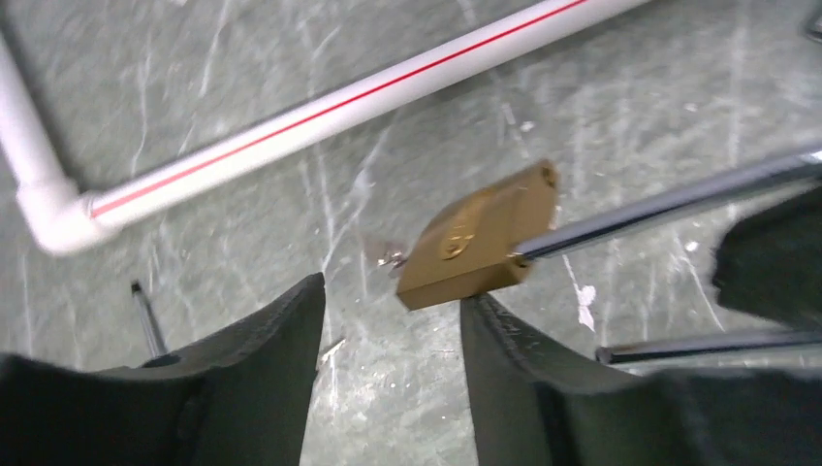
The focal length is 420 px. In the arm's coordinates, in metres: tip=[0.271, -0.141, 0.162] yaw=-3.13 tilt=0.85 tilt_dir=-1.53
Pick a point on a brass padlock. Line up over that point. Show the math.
Brass padlock: pixel (463, 262)
Spot straight below the gripper: (392, 284)
Offset right in the picture ~ 0.023 m
Offset up in the picture ~ 0.010 m
Picture right, in the arm's axes = (cos(yaw), sin(yaw)) = (cos(-3.13), sin(-3.13)) = (-1.000, -0.012)
Picture up, in the arm's axes = (-sin(yaw), cos(yaw)) = (0.012, -1.000)
Move = offset right * picture right + offset up * picture up = 0.023 * (-1.000, -0.012) + 0.010 * (0.012, -1.000) = (-0.023, -0.010) m
New position = tip + move = (0.271, -0.141) + (-0.023, -0.010) = (0.248, -0.151) m
Distance to move = sqrt((-0.023)**2 + (-0.010)**2) = 0.025 m
Lined up to begin with (within 0.02 m)? 0.025 >= 0.02, so no
